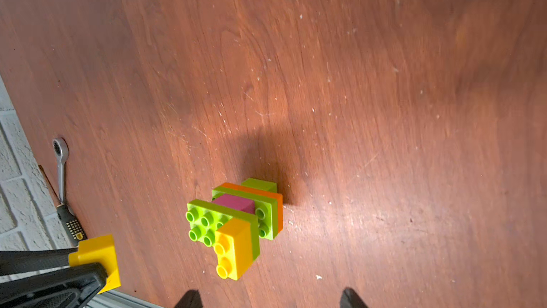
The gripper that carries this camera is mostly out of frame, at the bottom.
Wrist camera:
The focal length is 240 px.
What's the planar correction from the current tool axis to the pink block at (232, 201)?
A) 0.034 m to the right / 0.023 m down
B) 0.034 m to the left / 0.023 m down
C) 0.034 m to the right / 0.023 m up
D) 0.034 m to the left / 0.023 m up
B) 0.034 m to the left / 0.023 m down

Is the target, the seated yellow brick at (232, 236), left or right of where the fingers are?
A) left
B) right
A) left

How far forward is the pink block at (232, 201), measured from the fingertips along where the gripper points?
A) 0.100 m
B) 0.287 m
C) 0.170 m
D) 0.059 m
A) 0.100 m

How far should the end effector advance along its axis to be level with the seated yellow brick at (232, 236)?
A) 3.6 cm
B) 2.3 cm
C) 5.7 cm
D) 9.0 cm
C) 5.7 cm

